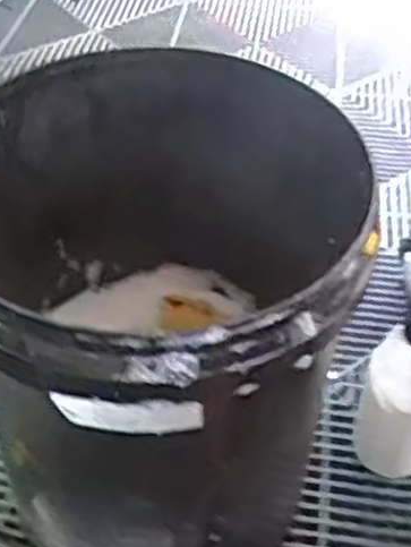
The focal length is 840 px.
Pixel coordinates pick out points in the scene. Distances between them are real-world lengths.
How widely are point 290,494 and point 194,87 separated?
374mm

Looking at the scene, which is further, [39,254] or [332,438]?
[332,438]

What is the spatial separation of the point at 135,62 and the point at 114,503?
0.341 metres

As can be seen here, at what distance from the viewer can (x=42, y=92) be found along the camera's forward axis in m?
0.641

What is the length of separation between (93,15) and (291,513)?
0.981 metres

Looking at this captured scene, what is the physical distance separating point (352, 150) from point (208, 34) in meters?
0.854

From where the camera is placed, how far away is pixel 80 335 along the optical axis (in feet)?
1.498

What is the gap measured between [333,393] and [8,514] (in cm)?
33.2

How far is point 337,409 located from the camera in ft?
2.806

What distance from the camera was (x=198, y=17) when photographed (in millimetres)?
1420

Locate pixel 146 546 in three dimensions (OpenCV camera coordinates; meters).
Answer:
(-0.045, 0.204, 0.658)

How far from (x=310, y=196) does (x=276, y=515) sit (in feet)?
0.937

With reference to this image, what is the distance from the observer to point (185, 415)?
50.8 cm

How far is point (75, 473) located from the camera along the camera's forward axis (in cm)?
64.4

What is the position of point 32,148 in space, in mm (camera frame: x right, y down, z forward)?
(-143, -103, 685)

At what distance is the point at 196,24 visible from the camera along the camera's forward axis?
1.399 meters

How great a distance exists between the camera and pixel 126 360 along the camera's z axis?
0.462m

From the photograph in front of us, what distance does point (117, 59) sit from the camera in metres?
0.660

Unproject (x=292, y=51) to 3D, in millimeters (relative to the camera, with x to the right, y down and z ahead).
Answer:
(145, -368, 1360)
